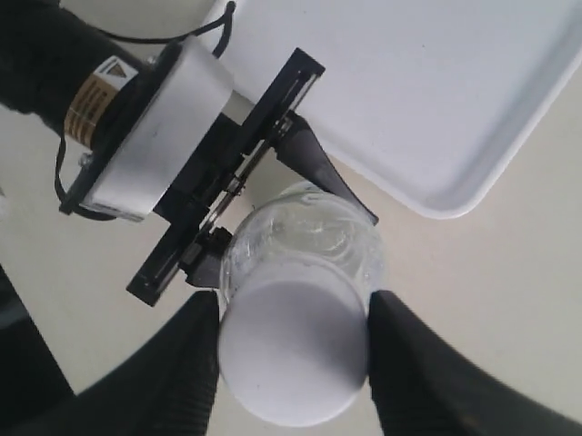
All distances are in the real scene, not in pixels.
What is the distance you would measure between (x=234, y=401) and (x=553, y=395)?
31.2cm

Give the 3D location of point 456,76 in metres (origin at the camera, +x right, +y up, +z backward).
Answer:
(0.123, 0.092, -0.333)

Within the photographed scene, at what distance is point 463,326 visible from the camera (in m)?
0.317

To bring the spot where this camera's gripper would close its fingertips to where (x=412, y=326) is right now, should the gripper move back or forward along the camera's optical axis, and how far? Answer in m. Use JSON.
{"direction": "back", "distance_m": 0.027}

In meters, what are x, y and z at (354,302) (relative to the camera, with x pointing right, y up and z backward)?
(0.015, -0.024, -0.107)

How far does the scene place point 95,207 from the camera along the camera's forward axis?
0.168 metres

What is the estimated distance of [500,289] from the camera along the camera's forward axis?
314 millimetres

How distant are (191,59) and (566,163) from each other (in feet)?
0.895

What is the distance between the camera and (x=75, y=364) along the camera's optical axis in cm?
38.5

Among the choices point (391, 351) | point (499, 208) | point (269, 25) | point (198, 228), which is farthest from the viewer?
point (269, 25)

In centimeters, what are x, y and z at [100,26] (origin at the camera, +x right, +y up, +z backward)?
(-17.3, 16.0, -41.4)

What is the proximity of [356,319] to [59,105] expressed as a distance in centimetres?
18.7

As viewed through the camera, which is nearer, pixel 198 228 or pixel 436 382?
pixel 436 382

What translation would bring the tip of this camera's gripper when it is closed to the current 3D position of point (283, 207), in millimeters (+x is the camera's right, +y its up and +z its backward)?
(-4, 31, -71)

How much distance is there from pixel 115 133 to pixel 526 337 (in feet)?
0.954

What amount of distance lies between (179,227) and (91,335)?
0.211 m

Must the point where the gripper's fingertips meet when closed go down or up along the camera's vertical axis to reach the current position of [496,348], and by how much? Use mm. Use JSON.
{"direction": "down", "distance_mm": 67}

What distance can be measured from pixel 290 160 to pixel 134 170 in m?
0.097

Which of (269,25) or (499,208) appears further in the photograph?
(269,25)

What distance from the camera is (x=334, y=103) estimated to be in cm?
35.4

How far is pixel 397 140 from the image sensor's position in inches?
13.36

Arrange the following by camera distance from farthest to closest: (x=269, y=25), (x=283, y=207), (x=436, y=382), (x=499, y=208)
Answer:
(x=269, y=25), (x=499, y=208), (x=283, y=207), (x=436, y=382)

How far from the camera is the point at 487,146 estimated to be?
32.3 centimetres

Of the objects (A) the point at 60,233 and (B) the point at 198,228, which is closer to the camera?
(B) the point at 198,228

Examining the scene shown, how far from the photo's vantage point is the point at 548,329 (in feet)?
1.001

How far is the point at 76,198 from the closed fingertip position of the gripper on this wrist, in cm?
9.9

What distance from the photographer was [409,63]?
1.123 feet
